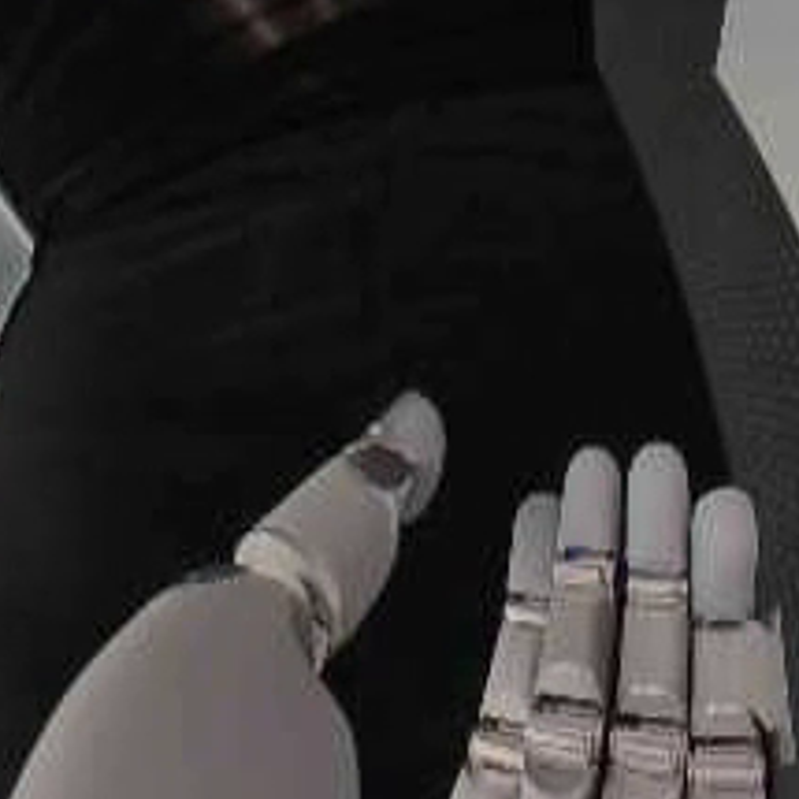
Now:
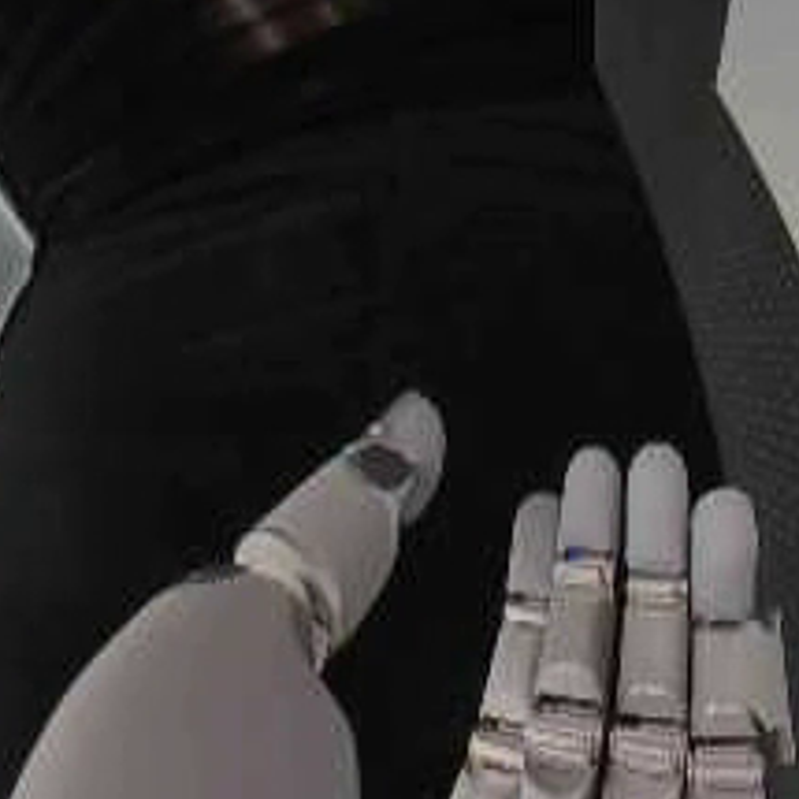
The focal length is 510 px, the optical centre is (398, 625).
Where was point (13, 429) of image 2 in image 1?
[13, 429]
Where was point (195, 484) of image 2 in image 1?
[195, 482]
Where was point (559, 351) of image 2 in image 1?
[559, 343]
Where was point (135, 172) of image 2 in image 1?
[134, 171]
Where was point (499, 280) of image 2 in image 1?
[499, 273]
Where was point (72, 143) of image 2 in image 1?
[70, 143]
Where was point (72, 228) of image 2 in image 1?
[71, 227]
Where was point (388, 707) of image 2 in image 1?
[389, 703]
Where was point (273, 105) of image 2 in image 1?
[270, 102]
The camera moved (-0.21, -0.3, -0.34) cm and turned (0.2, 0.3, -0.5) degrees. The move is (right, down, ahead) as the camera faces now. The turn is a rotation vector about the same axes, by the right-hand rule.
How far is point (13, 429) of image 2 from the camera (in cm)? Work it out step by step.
In image 1: (13, 429)
Lens distortion: too large to triangulate
Depth by eye ≈ 105.4 cm
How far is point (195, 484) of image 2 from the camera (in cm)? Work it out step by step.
In image 1: (195, 482)
Lens distortion: too large to triangulate
Depth by eye ≈ 82.9 cm
